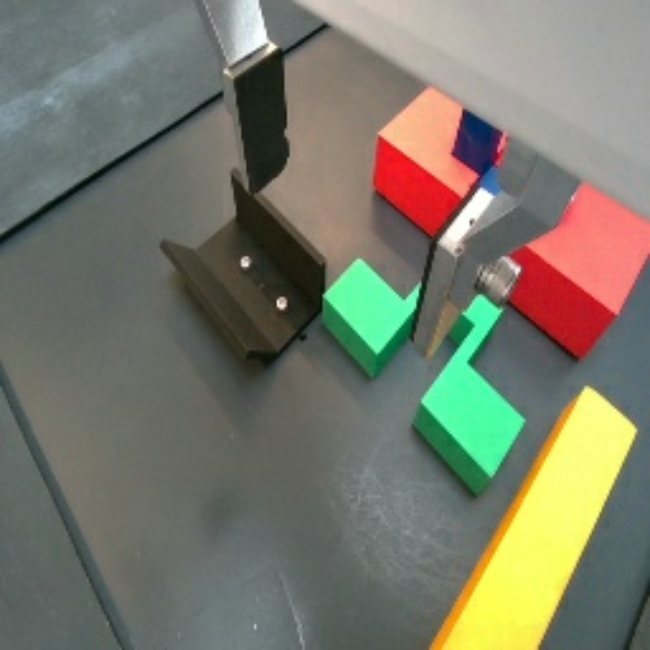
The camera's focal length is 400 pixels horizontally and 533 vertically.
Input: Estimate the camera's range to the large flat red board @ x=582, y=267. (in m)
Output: 0.31 m
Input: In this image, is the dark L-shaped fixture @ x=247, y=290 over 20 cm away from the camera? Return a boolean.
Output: True
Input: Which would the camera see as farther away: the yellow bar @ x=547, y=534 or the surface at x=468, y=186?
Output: The surface at x=468, y=186
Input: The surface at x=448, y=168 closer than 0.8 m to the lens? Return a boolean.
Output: True
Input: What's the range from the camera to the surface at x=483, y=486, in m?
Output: 0.27 m
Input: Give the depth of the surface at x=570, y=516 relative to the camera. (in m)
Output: 0.24 m
